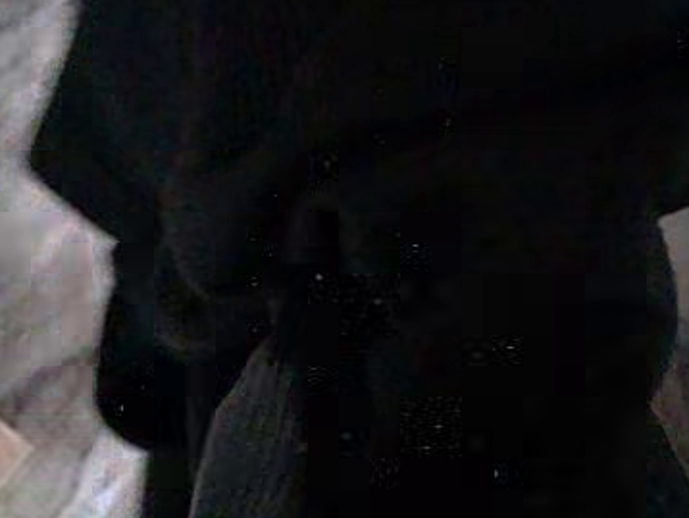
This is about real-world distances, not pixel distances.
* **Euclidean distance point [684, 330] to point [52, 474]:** 621 mm
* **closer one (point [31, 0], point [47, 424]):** point [47, 424]
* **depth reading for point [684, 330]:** 805 mm
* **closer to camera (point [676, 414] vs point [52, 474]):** point [52, 474]
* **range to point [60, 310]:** 733 mm
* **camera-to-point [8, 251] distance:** 753 mm
